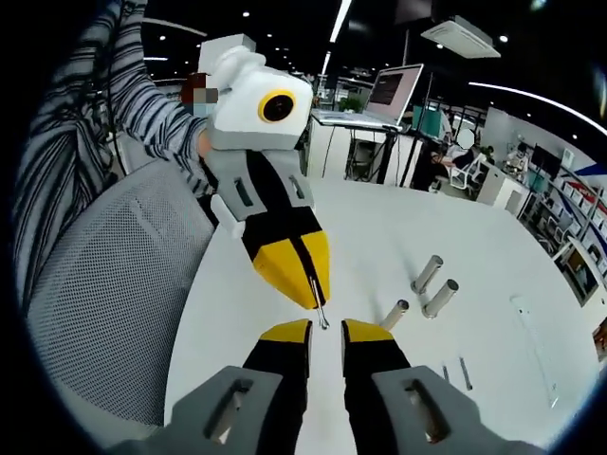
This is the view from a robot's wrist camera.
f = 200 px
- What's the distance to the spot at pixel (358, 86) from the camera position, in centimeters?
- The depth is 365.1 cm.
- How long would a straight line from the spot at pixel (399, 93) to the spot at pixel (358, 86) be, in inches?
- ~170.0 in
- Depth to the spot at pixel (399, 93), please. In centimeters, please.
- Close to 50.6 cm.
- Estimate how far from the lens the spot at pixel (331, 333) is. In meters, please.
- It's roughly 0.212 m from the lens.
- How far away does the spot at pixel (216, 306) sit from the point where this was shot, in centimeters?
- Roughly 21.8 cm.
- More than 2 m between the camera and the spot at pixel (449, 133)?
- yes
